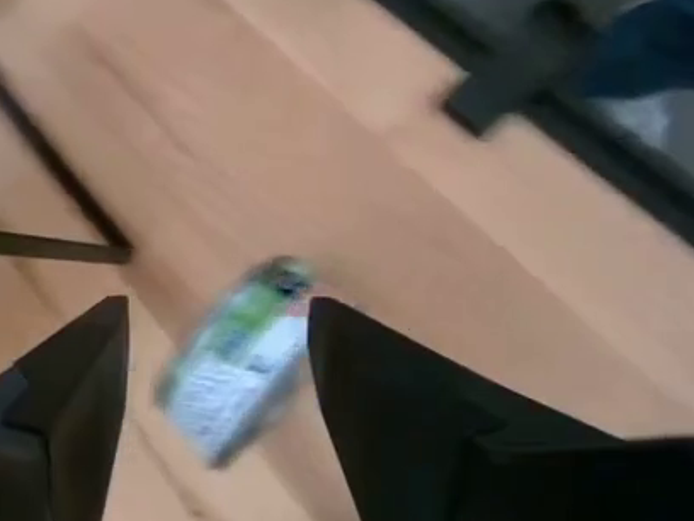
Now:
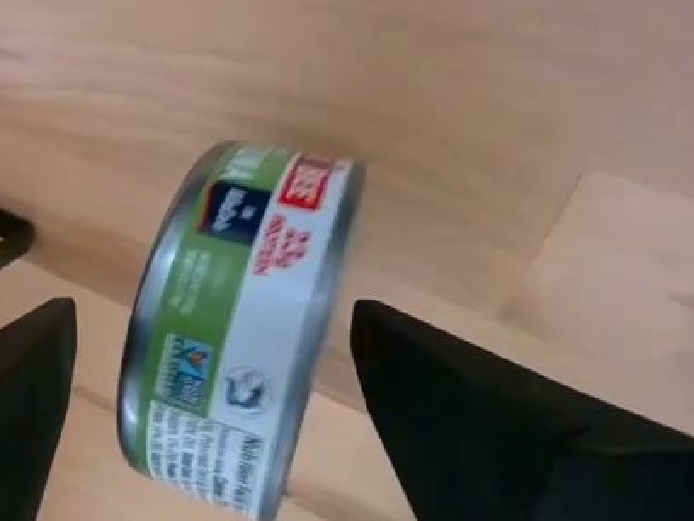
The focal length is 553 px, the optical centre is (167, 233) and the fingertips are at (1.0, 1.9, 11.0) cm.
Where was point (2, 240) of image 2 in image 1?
[107, 246]
